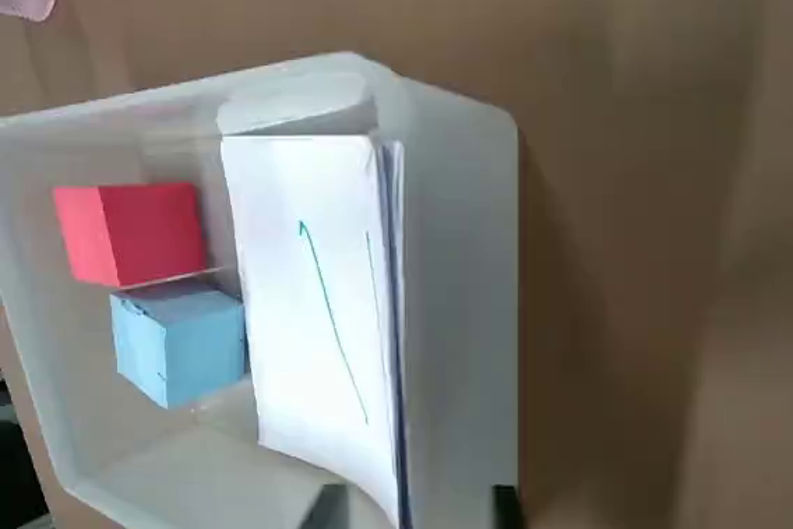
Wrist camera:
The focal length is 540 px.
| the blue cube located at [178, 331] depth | 32.9 centimeters. |
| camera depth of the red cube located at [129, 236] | 33.2 centimeters. |
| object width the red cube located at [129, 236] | 6.0 centimeters. |
